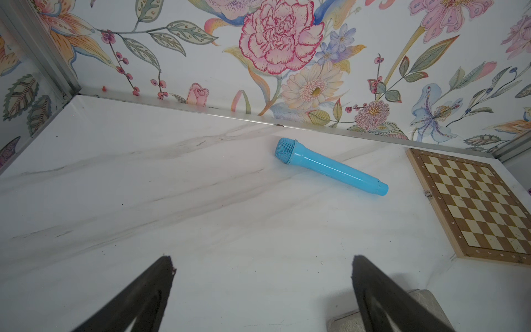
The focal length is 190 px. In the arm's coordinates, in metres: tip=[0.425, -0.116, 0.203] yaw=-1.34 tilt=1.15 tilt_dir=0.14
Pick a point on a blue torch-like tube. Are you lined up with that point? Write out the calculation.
Blue torch-like tube: pixel (292, 152)
Spot straight below the gripper: (235, 299)
Error right in the picture ≈ 0.084 m
Error up in the picture ≈ 0.208 m
Picture right, in the arm's axes = (cos(yaw), sin(yaw)) = (cos(-1.34), sin(-1.34)) = (0.229, -0.973)
Picture up, in the arm's axes = (-sin(yaw), cos(yaw)) = (0.973, 0.229)
Move = error right × picture right + error up × picture up = 0.084 × (0.229, -0.973) + 0.208 × (0.973, 0.229) = (0.222, -0.034) m
Target = tip + move = (0.425, -0.116) + (0.222, -0.034) = (0.647, -0.150) m
Length of the move = √(0.222² + (-0.034)²) = 0.225 m
Lined up (within 0.02 m)? 0.225 ≥ 0.02, so no
